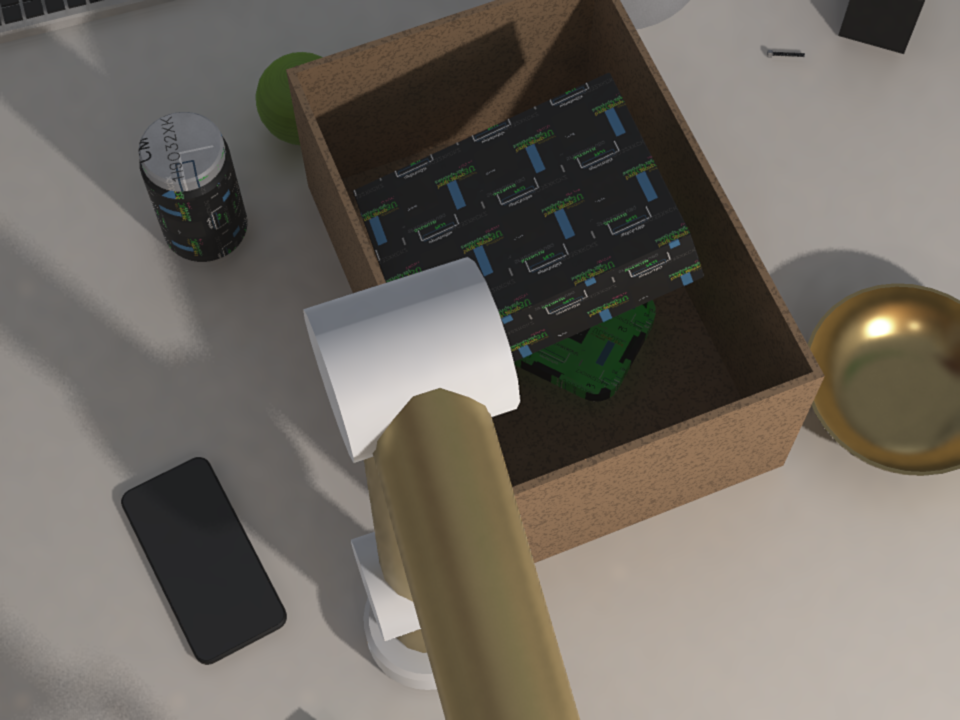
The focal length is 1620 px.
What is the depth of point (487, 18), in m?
1.256
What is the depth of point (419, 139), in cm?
137.0
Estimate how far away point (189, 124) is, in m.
1.253
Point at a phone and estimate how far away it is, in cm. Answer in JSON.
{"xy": [203, 560], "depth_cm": 122.9}
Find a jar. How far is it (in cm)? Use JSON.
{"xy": [193, 186], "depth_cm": 124.0}
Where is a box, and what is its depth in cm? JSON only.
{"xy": [541, 217], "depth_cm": 114.3}
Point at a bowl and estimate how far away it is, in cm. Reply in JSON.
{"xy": [892, 377], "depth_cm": 129.6}
